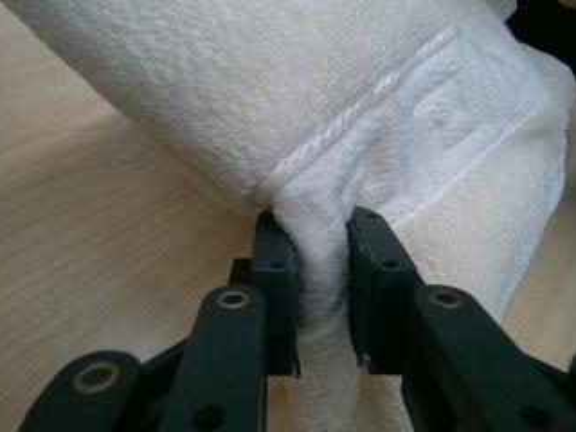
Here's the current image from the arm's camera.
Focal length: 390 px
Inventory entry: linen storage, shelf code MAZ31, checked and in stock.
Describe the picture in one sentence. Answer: A black robotic gripper is pinching a white towel above a light wood-grain surface.
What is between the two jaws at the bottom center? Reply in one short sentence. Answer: It is a bunched-up part of a white towel.
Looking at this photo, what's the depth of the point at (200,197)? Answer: About 18.2 cm
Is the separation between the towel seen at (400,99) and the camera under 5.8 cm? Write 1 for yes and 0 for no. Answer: 0
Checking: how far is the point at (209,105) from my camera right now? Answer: About 8.8 cm
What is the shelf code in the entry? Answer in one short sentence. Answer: The shelf code is MAZ31.
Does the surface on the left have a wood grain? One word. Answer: Yes
